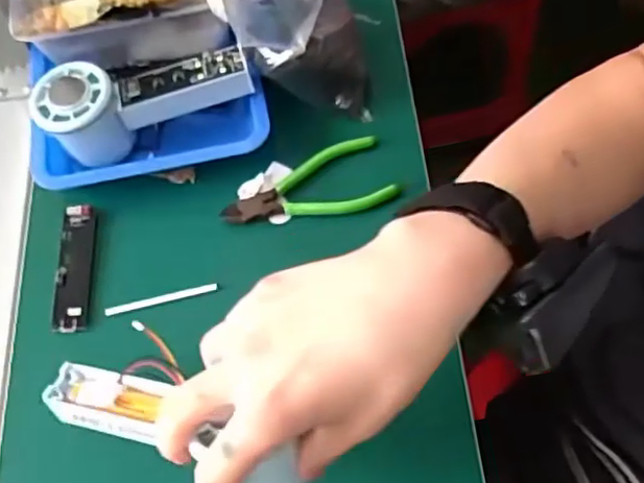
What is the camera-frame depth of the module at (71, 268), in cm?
44.4
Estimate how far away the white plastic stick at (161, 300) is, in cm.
43.6
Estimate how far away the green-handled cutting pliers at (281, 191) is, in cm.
46.4
